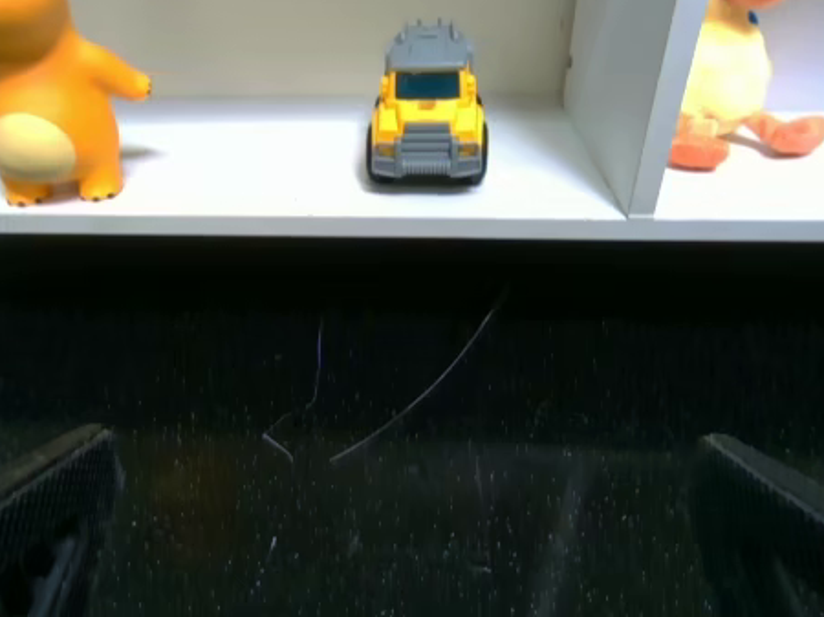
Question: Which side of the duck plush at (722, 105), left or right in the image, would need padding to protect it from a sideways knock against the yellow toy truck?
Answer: left

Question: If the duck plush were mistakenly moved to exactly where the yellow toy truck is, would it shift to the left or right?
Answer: left

